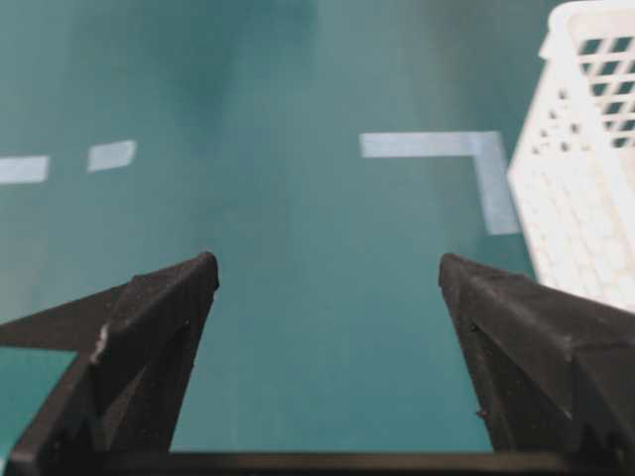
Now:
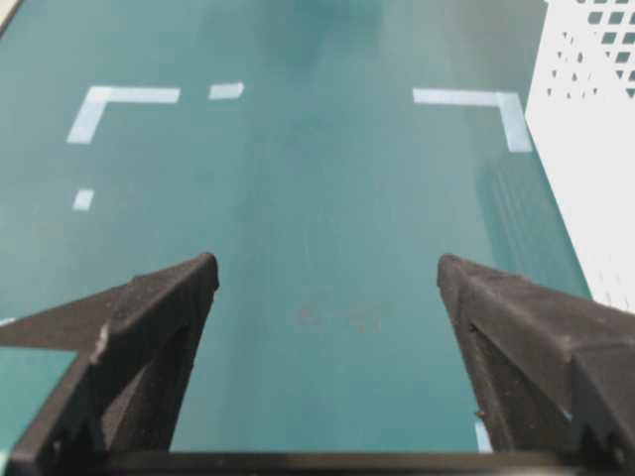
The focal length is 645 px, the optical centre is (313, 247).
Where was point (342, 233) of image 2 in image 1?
[275, 395]
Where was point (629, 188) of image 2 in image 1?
out of view
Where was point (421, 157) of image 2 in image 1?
[374, 253]
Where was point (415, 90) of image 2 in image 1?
[364, 138]
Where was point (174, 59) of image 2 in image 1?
[37, 101]
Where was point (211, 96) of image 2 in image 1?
[92, 167]
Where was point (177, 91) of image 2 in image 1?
[44, 162]
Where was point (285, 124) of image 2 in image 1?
[193, 209]
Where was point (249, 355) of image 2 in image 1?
out of view
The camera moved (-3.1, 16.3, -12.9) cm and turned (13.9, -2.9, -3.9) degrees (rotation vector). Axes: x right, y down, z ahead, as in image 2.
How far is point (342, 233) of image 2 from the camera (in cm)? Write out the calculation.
In image 1: (275, 395)
Lens distortion: small
Corrected for the turn = (275, 395) rotated by (-13.9, 2.9, 3.9) degrees = (289, 570)
Disparity in y = 570 − 233 = 337 px
Pixels from centre = 570 − 247 = 323 px
Depth = (focal length × move down − pixels from centre × move ahead) / disparity = (645 × 16.3 − 323 × (-12.9)) / 337 = (10513.5 − (-4166.7)) / 337 = 14680.2 / 337 = 43.6 cm
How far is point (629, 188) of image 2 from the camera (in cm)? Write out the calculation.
In image 1: out of view, so can't triangulate
Depth by eye ≈ 43.6 cm
